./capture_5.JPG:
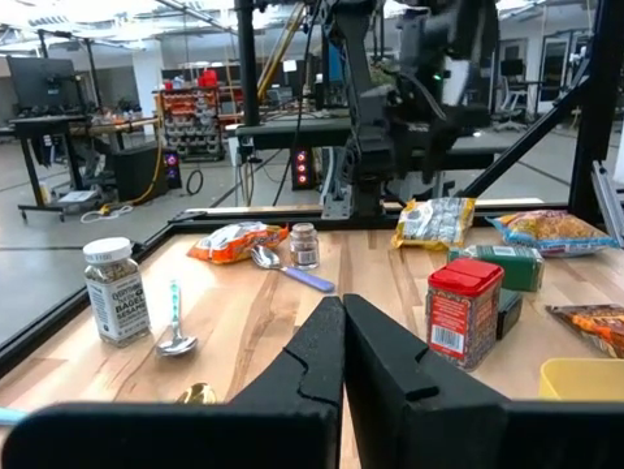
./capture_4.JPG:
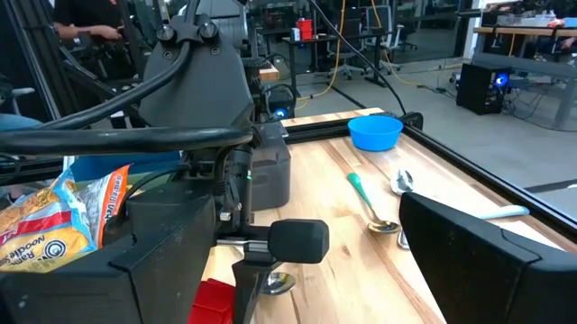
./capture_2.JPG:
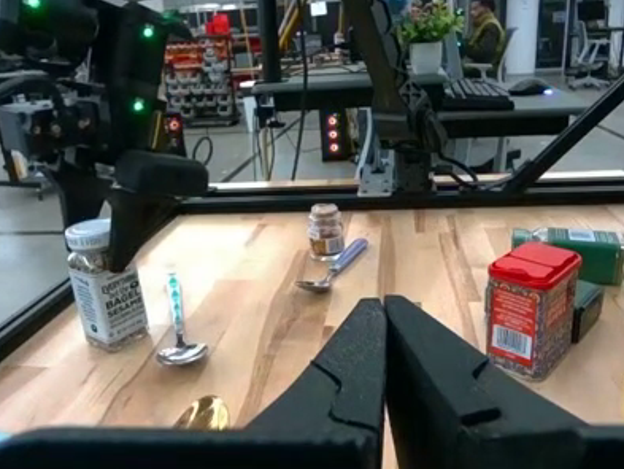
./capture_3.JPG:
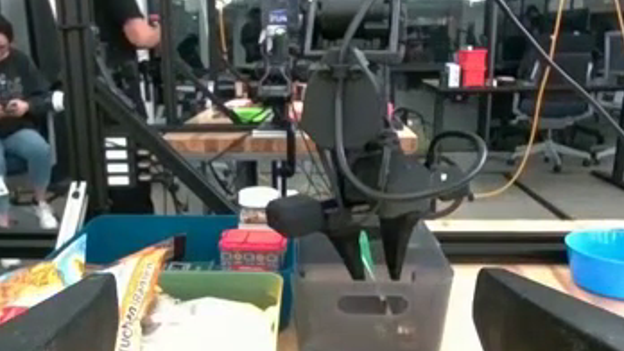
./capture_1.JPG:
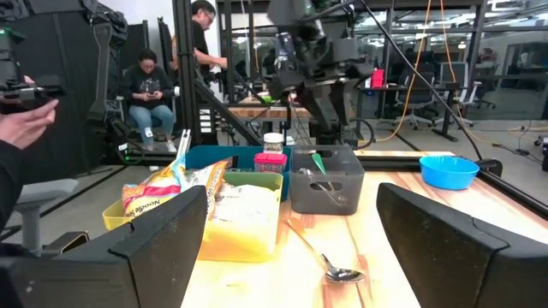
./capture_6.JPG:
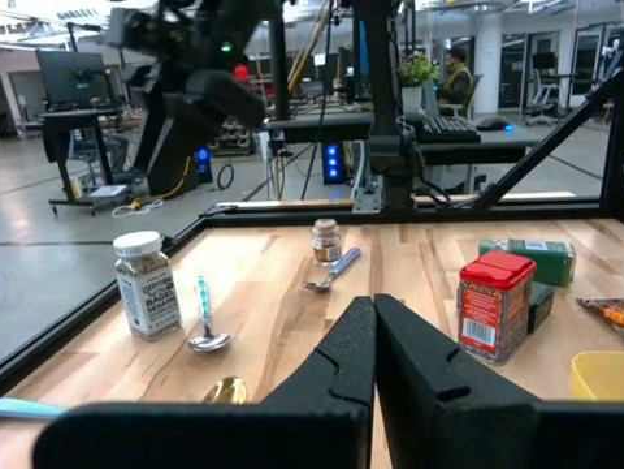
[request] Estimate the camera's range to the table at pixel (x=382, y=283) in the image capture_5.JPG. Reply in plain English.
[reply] I'd say 0.55 m.
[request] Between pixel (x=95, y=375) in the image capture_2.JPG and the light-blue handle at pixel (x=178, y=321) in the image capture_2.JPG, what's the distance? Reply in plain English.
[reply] Around 0.09 m, point to point.
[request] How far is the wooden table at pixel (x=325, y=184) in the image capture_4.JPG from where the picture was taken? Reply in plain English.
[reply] Its depth is about 0.54 m.
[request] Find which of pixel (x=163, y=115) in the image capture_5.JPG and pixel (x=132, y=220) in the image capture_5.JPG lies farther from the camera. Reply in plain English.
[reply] Pixel (x=163, y=115) in the image capture_5.JPG, by depth.
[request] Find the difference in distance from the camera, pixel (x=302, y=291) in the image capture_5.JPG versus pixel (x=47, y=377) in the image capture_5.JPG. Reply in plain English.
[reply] It's 0.15 m deeper.
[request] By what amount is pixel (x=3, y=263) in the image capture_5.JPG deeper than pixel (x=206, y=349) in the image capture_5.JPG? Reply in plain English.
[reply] Pixel (x=3, y=263) in the image capture_5.JPG is farther by 2.63 m.
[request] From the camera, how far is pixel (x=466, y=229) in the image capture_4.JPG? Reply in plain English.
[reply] About 0.08 m from the camera.
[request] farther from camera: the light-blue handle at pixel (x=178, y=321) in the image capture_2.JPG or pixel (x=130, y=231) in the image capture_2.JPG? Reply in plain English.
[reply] The light-blue handle at pixel (x=178, y=321) in the image capture_2.JPG, I'd say.
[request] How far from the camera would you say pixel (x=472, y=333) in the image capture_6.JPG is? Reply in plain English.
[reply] Approximately 0.37 m.
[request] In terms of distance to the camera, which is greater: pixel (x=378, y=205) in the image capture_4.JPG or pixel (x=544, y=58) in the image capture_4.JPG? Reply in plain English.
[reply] That's pixel (x=544, y=58) in the image capture_4.JPG.
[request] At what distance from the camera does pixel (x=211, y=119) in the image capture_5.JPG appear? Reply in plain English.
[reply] About 4.92 m.
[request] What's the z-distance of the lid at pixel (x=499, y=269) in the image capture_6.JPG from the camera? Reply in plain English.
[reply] Maybe 0.36 m.
